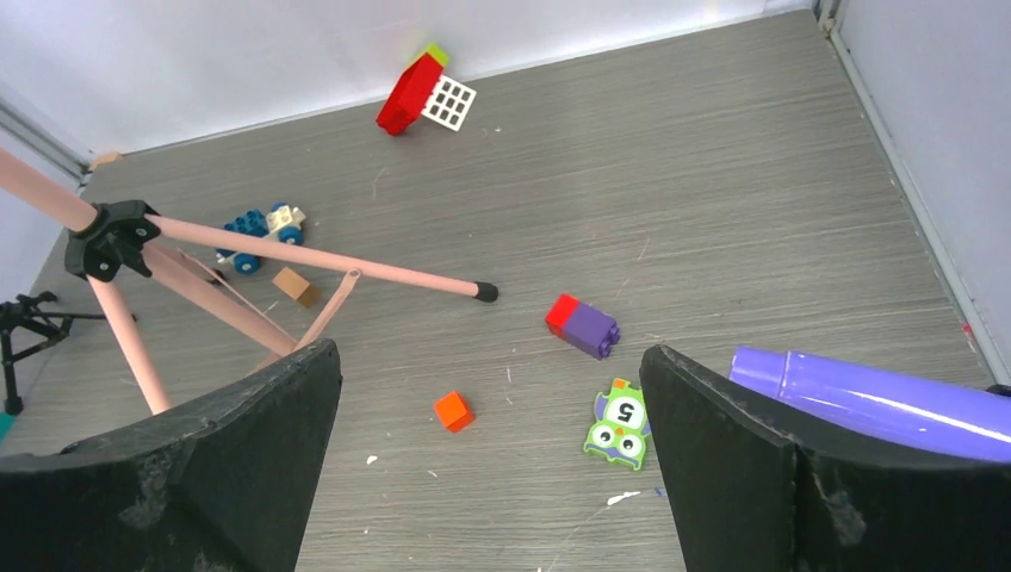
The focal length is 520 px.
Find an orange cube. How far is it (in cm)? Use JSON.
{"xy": [453, 411], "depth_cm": 46.8}
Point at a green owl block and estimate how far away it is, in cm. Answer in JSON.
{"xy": [618, 427], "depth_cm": 43.0}
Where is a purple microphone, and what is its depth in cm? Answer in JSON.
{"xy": [884, 399], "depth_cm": 19.8}
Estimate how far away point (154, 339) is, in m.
0.641
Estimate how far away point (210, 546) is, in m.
0.083
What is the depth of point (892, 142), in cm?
51.9
